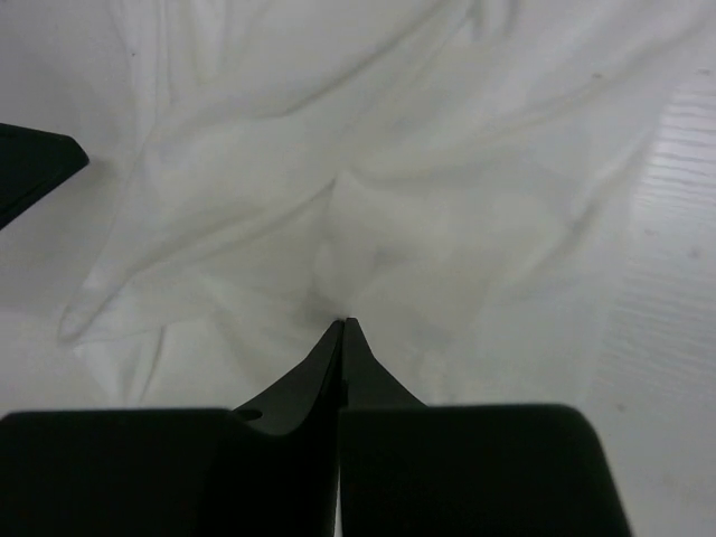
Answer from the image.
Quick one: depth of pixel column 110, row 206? 21.2 cm
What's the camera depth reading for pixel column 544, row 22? 16.2 cm
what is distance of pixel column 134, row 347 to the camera 22.0 cm
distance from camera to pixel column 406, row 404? 7.9 cm
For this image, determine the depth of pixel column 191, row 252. 20.6 cm
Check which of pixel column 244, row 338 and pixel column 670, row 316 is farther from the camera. Pixel column 244, row 338
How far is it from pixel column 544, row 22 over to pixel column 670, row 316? 12.0 cm
